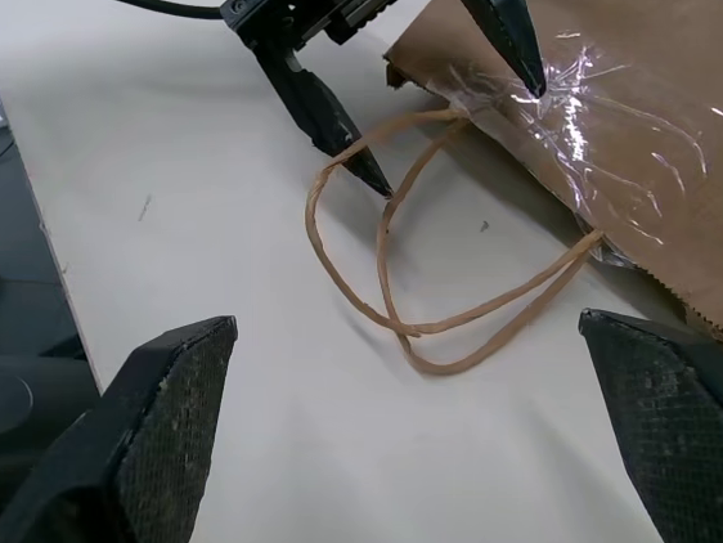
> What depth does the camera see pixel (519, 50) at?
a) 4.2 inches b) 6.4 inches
b
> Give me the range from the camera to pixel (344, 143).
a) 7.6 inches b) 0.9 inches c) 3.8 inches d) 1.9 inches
a
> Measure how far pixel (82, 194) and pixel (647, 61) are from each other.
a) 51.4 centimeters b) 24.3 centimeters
b
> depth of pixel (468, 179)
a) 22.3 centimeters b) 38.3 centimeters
a
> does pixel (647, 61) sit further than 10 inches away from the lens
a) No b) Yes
a
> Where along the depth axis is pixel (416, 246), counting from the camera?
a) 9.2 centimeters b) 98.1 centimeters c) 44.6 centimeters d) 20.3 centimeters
d
